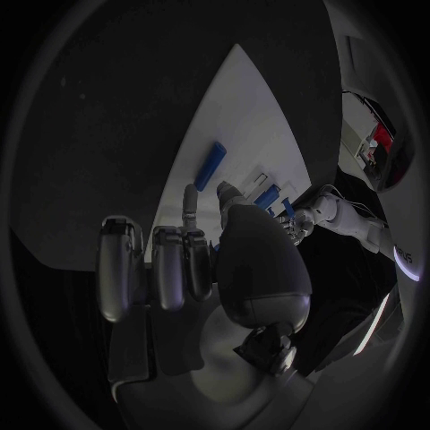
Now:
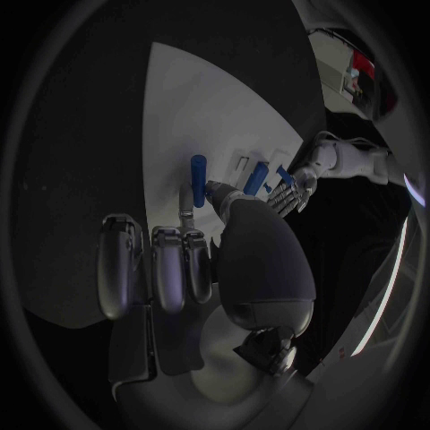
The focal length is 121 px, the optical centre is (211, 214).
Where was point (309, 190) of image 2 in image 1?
[305, 231]
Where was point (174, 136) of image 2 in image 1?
[219, 126]
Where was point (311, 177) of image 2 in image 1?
[309, 221]
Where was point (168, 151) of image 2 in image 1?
[210, 136]
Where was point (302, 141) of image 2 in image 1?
[310, 184]
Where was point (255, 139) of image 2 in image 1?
[275, 164]
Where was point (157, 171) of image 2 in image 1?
[193, 148]
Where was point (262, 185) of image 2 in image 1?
[268, 208]
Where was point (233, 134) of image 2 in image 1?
[261, 151]
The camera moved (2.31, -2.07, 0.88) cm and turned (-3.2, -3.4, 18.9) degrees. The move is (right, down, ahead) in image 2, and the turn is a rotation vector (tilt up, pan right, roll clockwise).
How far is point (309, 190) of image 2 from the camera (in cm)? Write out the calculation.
Same point in image 1: (305, 231)
Lens distortion: too large to triangulate
Depth ≈ 31.8 cm
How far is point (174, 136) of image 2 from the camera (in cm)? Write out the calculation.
Same point in image 1: (219, 126)
Lens distortion: too large to triangulate
Depth ≈ 9.7 cm
